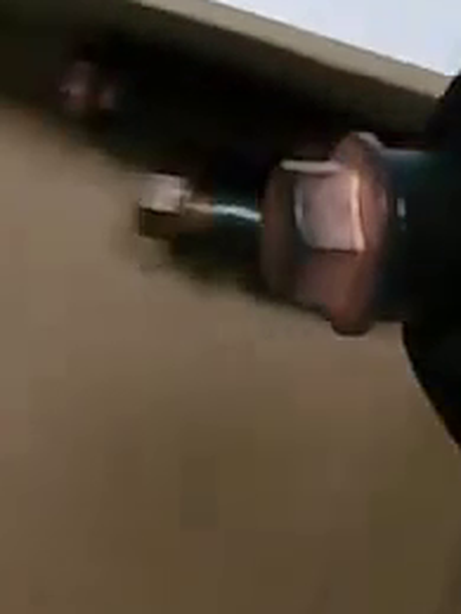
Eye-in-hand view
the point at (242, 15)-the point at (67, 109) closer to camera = point at (242, 15)
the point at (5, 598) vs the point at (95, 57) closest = point at (95, 57)
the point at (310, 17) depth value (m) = 0.232
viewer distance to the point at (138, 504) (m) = 0.251
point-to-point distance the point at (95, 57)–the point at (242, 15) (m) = 0.056
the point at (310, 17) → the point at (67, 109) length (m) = 0.061
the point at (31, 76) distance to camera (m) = 0.248
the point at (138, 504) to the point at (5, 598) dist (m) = 0.040
